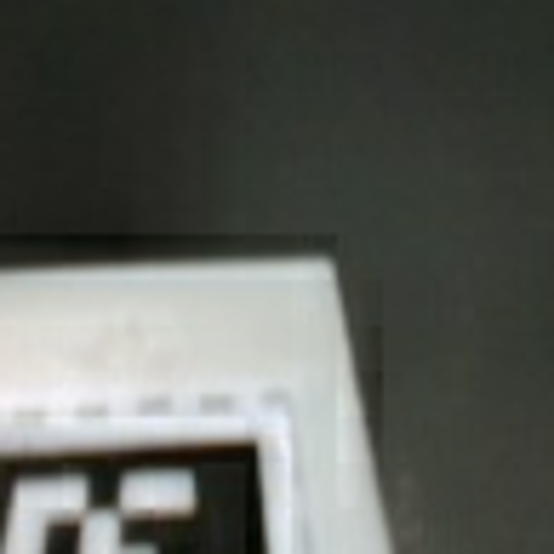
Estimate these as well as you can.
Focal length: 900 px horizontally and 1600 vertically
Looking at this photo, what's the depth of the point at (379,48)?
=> Looks like 142 mm.
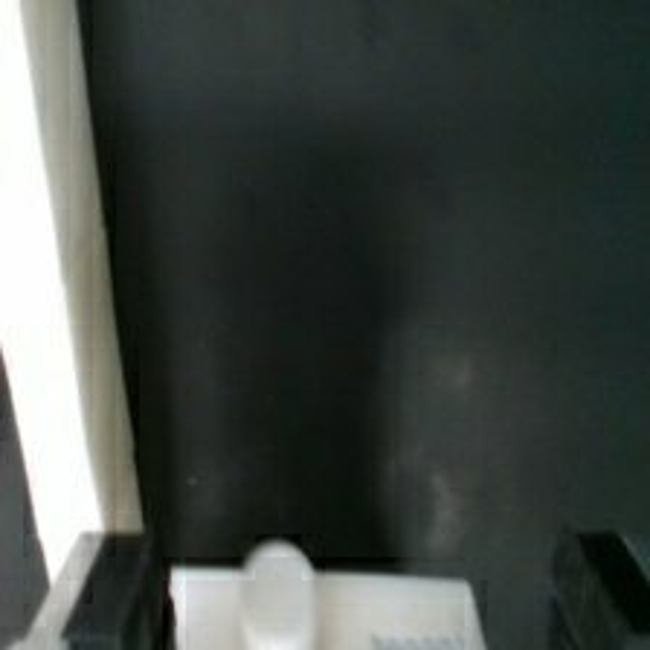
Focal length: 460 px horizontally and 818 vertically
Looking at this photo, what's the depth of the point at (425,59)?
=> Looks like 149 mm.
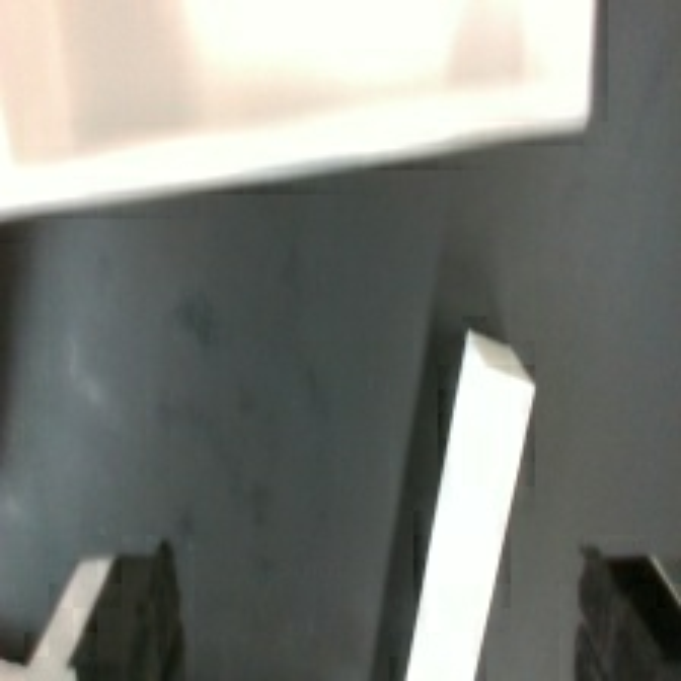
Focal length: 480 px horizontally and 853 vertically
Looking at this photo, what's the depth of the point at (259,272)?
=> Looks like 215 mm.
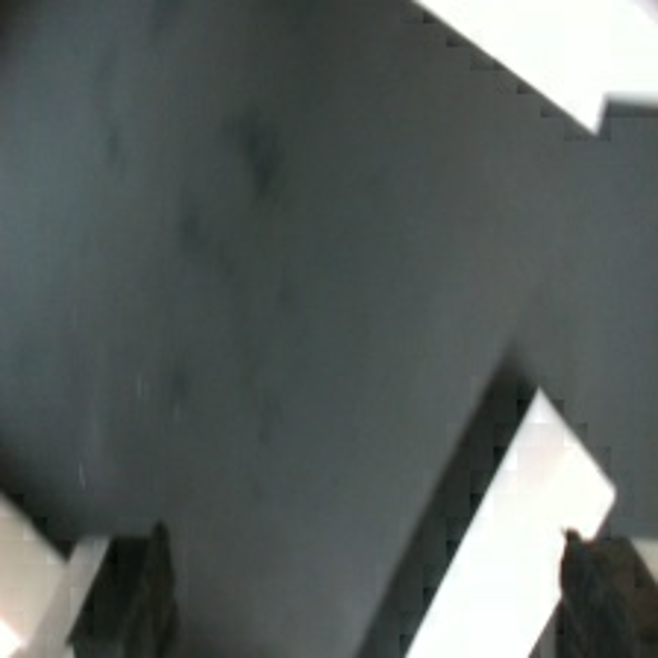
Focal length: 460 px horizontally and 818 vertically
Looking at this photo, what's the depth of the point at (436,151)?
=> Looks like 174 mm.
